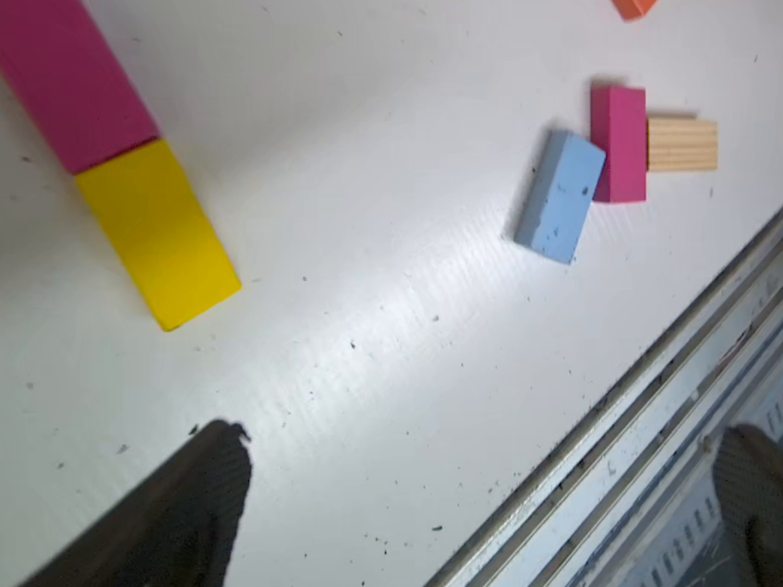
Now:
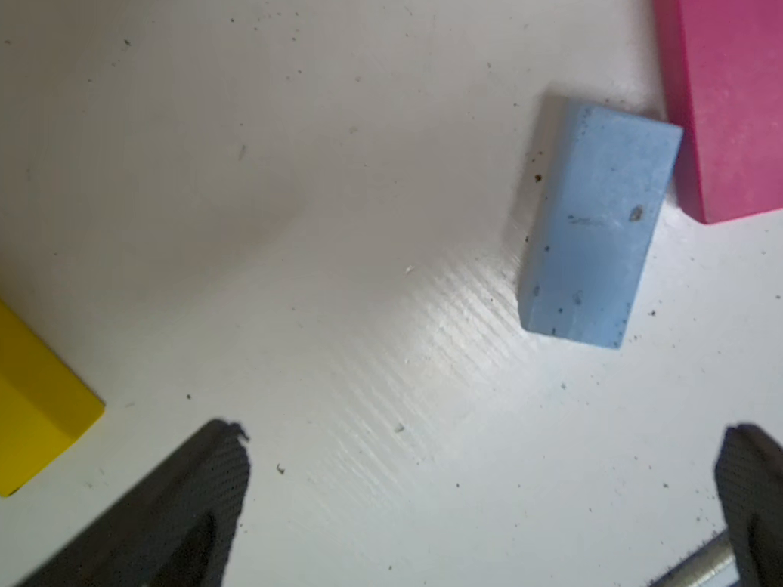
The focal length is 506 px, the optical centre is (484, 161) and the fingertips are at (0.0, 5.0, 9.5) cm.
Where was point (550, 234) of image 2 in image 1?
[548, 194]
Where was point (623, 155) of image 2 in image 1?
[582, 160]
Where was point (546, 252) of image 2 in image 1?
[545, 203]
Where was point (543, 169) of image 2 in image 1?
[536, 165]
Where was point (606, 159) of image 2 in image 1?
[575, 160]
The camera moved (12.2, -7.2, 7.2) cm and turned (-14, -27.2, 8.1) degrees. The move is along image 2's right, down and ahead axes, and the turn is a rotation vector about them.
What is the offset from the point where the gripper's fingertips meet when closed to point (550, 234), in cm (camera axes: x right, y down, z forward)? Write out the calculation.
In image 1: (548, 194)
Lens distortion: small
Without the rotation = (548, 194) rotated by (14, 27.2, -8.1) degrees = (830, 29)
Shift in x = 830 - 550 = 280 px
Pixels from centre = 830 - 484 = 346 px
Depth = (focal length × move right - pixels from centre × move ahead) / shift = (506 × 12.2 - 346 × 7.2) / 280 = (6173.2 - 2491.2) / 280 = 3682 / 280 = 13.2 cm
Right of the camera = (x - centre x) × depth / focal length = (550 - 484) × 13.2 / 506 = 1.7 cm
Down from the camera = (y - centre y) × depth / focal length = (234 - 161) × 13.2 / 506 = 1.9 cm
Offset = (right, down, depth) - fingertips = (1.7, 1.9, 13.2) - (0.0, 5.0, 9.5) = (1.7, -3.1, 3.7) cm
Between the fingers? no
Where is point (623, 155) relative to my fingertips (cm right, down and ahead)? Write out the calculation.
In image 1: (582, 160)
Lens distortion: small
Without the rotation = (582, 160) rotated by (14, 27.2, -8.1) degrees = (881, -24)
Shift in x = 881 - 623 = 258 px
Pixels from centre = 881 - 484 = 397 px
Depth = (focal length × move right - pixels from centre × move ahead) / shift = (506 × 12.2 - 397 × 7.2) / 258 = (6173.2 - 2858.4) / 258 = 3314.8 / 258 = 12.8 cm
Right of the camera = (x - centre x) × depth / focal length = (623 - 484) × 12.8 / 506 = 3.5 cm
Down from the camera = (y - centre y) × depth / focal length = (155 - 161) × 12.8 / 506 = -0.2 cm
Offset = (right, down, depth) - fingertips = (3.5, -0.2, 12.8) - (0.0, 5.0, 9.5) = (3.5, -5.2, 3.3) cm
Between the fingers? no
